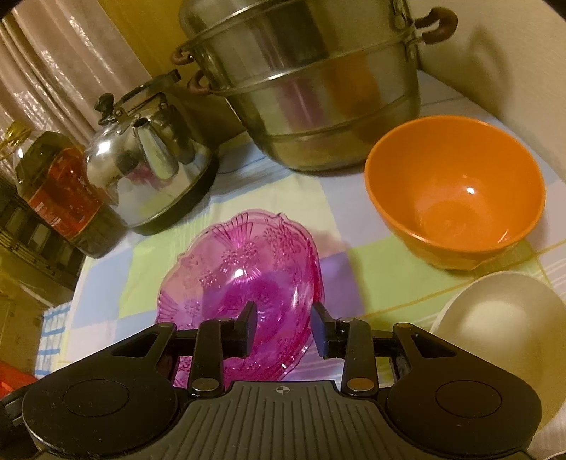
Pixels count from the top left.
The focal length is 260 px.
Point (81, 105) and point (269, 108) differ in depth, and the closer of them is point (269, 108).
Depth comparison of point (146, 190) and point (367, 248): the farther is point (146, 190).
Point (336, 294) appears at a camera distance of 0.24 m.
In this image, the depth of point (499, 229) is roughly 0.18 m.
A straight line from point (81, 105) to point (154, 203) would be 1.32 m long.
